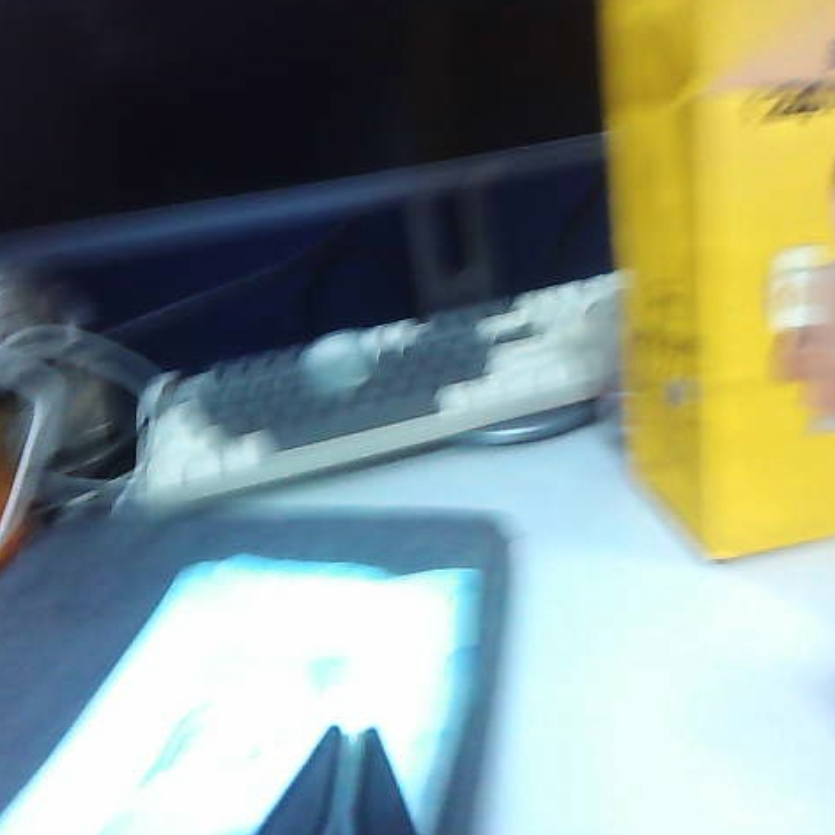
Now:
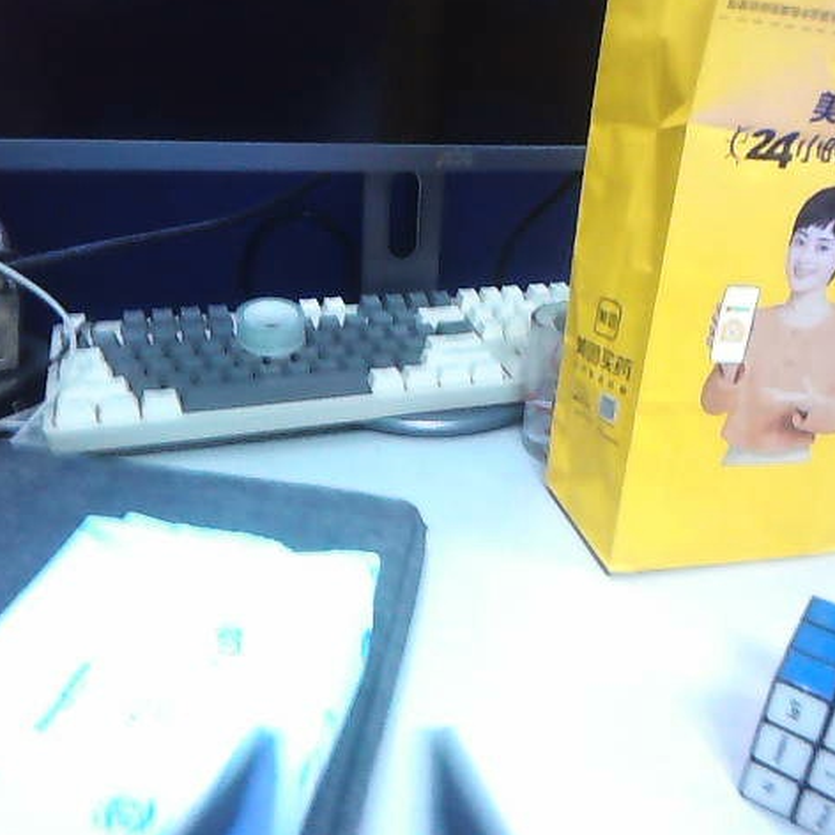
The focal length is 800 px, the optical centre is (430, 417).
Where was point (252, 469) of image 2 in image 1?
[338, 500]
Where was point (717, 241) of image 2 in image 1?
[757, 207]
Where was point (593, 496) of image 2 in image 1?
[678, 484]
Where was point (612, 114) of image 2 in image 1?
[624, 100]
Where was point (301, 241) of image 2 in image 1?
[356, 275]
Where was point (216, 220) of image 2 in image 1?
[273, 269]
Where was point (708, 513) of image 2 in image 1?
[799, 486]
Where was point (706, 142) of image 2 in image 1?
[722, 111]
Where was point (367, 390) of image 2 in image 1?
[437, 408]
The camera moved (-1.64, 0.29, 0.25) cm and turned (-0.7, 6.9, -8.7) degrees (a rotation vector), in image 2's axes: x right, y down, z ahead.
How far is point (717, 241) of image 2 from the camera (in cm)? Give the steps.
Match in image 1: (757, 207)
Lens distortion: small
With the camera's turn undone = (757, 207) rotated by (0.7, -6.9, 8.7) degrees = (678, 248)
Shift in x = 678 − 717 = -39 px
Pixels from centre = 678 − 430 = 248 px
Depth = (focal length × move right − pixels from centre × move ahead) / shift = (800 × (-1.64) − 248 × 0.25) / (-39) = (-1312 − 62) / (-39) = -1374 / (-39) = 35.2 cm
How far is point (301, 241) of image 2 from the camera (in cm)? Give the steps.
Match in image 1: (356, 275)
Lens distortion: small
With the camera's turn undone = (356, 275) rotated by (0.7, -6.9, 8.7) degrees = (281, 245)
Shift in x = 281 − 301 = -20 px
Pixels from centre = 281 − 430 = -149 px
Depth = (focal length × move right − pixels from centre × move ahead) / shift = (800 × (-1.64) − (-149) × 0.25) / (-20) = (-1312 − (-37.25)) / (-20) = -1274.75 / (-20) = 63.7 cm
